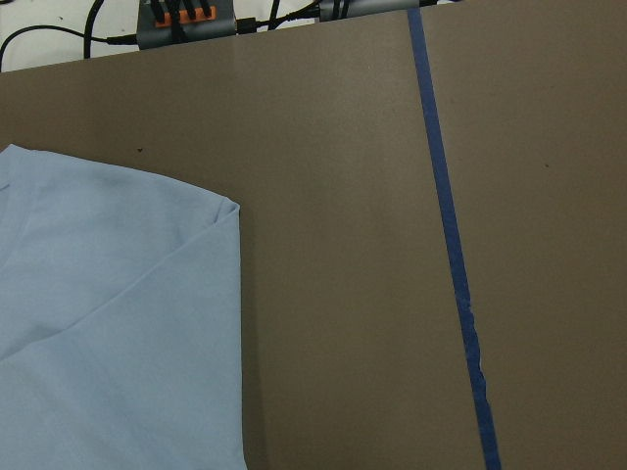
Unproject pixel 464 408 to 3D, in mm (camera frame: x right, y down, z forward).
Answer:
(101, 118, 304)

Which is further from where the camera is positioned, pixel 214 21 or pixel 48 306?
pixel 214 21

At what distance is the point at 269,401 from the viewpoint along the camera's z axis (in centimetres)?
30.8

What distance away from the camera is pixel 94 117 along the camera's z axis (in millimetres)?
343

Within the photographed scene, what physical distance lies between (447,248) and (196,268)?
0.585 ft

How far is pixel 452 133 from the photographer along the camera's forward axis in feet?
1.094

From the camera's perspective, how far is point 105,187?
333 millimetres

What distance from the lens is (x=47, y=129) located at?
1.122ft

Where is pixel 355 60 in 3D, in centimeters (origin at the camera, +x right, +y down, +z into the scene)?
(3.1, -13.2, 34.5)

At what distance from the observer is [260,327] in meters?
0.316

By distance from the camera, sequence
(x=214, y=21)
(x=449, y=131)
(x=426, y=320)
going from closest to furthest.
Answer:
(x=426, y=320) → (x=449, y=131) → (x=214, y=21)

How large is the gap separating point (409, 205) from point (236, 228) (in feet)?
0.409

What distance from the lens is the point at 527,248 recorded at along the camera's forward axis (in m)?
0.319

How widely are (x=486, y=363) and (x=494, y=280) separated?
0.187 feet

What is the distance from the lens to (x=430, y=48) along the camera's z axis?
344 millimetres

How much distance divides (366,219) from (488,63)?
5.98 inches

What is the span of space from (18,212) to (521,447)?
1.276 ft

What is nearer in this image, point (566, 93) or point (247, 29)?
point (566, 93)

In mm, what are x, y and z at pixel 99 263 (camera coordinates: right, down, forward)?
(-154, 22, 325)

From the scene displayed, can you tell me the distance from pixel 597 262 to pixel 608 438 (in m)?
0.117

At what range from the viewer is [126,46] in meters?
0.434

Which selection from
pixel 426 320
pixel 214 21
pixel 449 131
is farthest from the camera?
pixel 214 21
